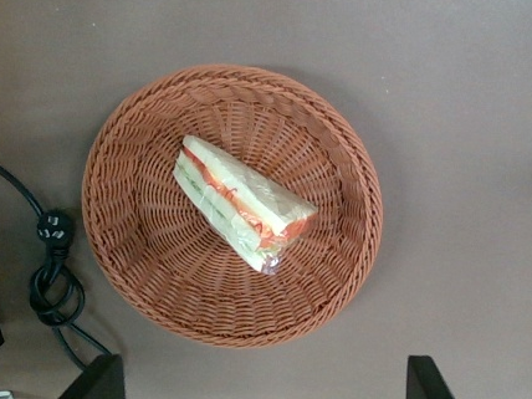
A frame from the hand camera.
what sideways direction should the basket @ (159, 254) move in to be centred in the image horizontally?
=> right
Tell me: does a rightward step of the gripper take it toward the plastic-wrapped sandwich? Write 1 for yes and 0 for no.
=> 0
Would the fingertips overshoot the basket @ (159, 254) if the gripper advanced 0.49 m? Write 1 for yes and 0 for no.
=> 1
Does pushing the gripper 0.1 m ahead make its fingertips overshoot the plastic-wrapped sandwich? Write 1 for yes and 0 for no.
=> 0
